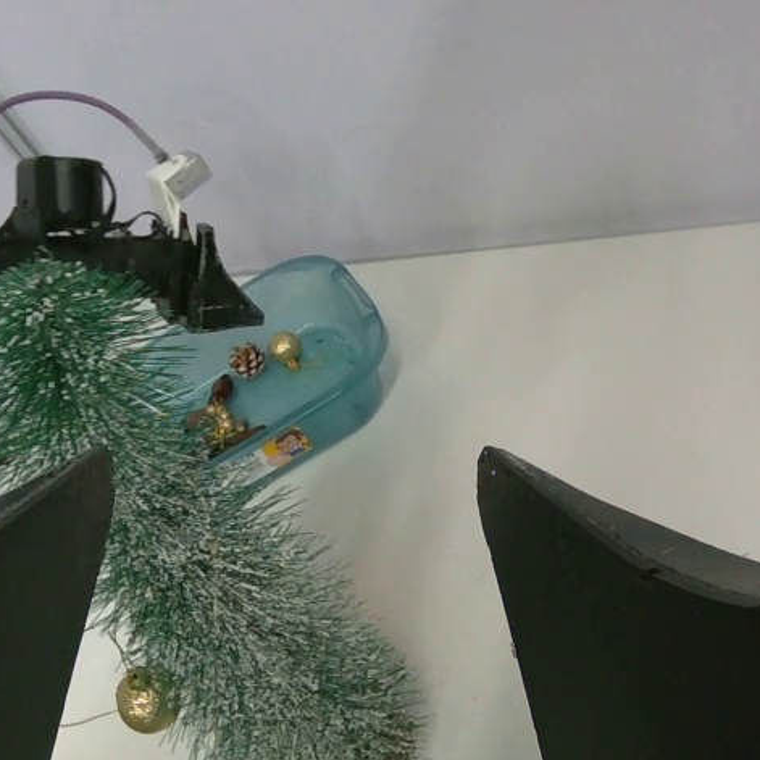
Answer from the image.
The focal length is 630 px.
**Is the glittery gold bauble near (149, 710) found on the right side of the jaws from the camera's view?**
No

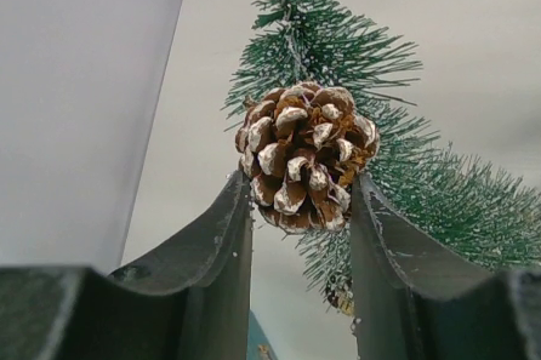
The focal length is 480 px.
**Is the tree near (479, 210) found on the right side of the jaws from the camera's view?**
Yes

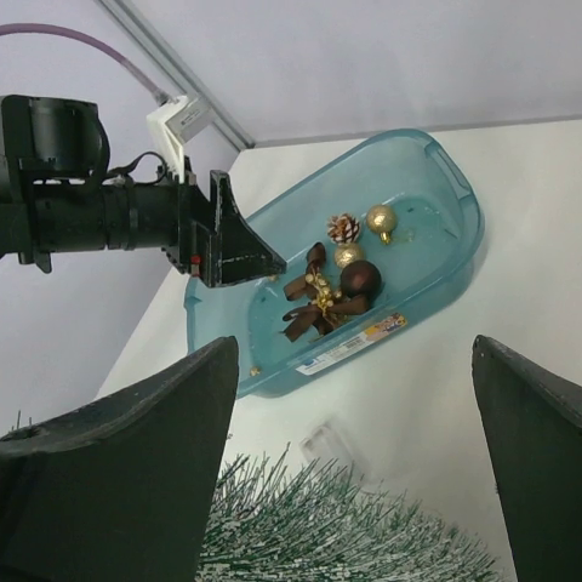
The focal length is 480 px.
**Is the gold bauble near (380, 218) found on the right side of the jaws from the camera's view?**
Yes

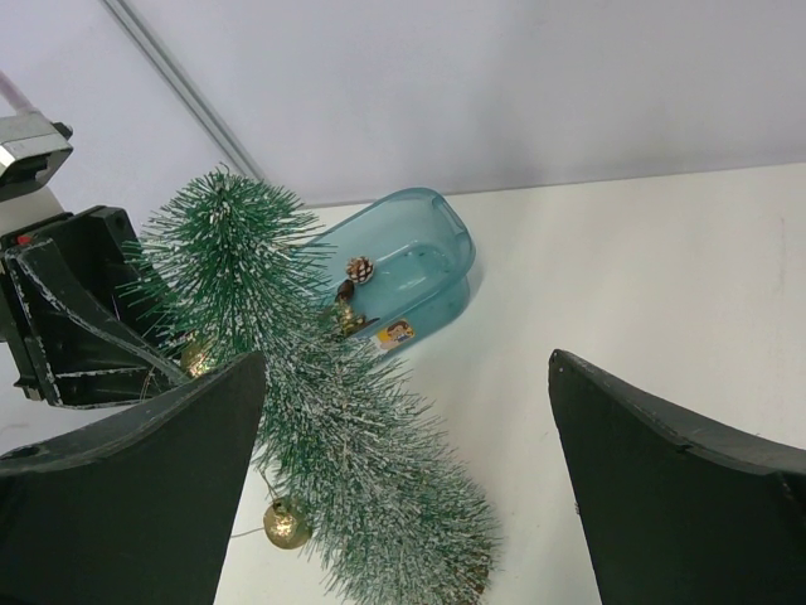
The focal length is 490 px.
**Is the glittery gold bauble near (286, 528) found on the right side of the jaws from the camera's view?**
No

